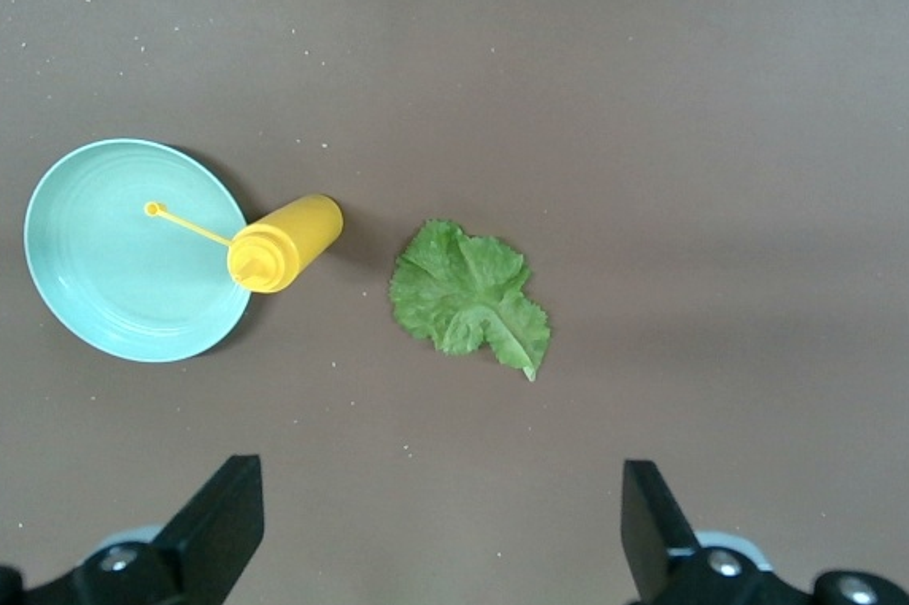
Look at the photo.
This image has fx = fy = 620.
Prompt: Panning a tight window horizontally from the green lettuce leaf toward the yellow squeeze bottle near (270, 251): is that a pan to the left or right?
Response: left

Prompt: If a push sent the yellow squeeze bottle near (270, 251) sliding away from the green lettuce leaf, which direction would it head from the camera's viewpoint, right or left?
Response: left

